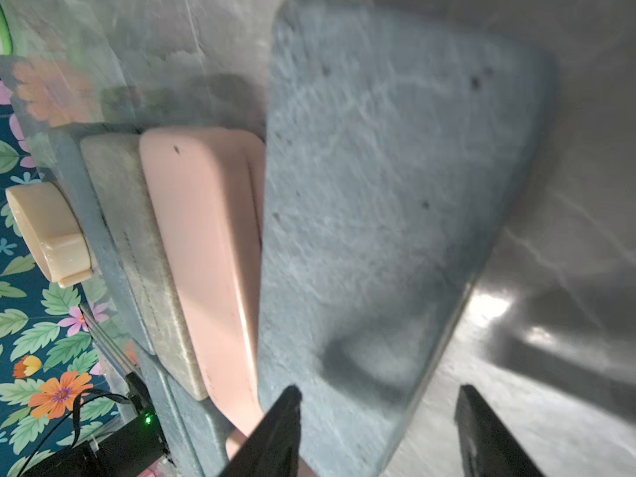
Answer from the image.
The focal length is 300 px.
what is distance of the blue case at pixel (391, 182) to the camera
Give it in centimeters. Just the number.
6.5

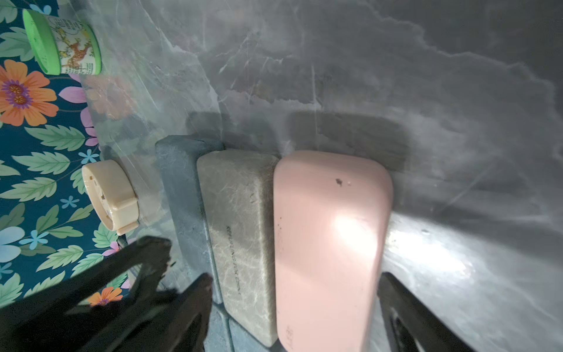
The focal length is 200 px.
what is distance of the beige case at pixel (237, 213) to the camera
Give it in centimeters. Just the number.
14.3

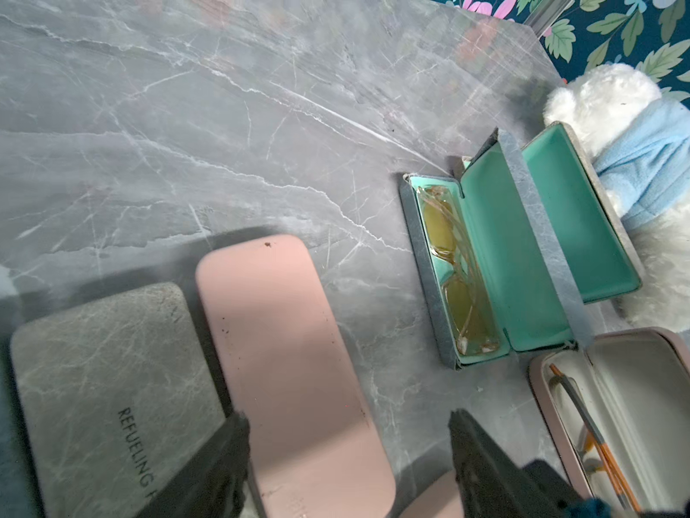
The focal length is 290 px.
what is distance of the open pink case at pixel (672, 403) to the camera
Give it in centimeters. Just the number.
21.5

